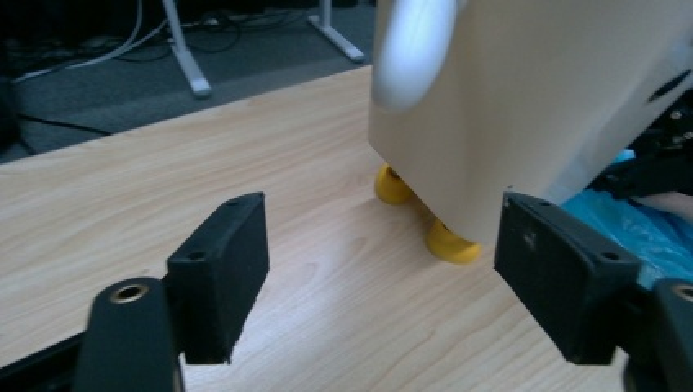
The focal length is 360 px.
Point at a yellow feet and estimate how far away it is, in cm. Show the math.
Position in the image: (451, 249)
Edges: (428, 232), (473, 260)
Apparent span = √((473 − 428)² + (260 − 232)²) = 53 px
Physical span ≈ 4.3 cm
Depth = focal length × physical span / apparent span = 360 × 4.3 / 53 = 29.2 cm
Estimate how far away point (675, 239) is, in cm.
30.8
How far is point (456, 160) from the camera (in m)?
0.202
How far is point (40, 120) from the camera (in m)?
1.276
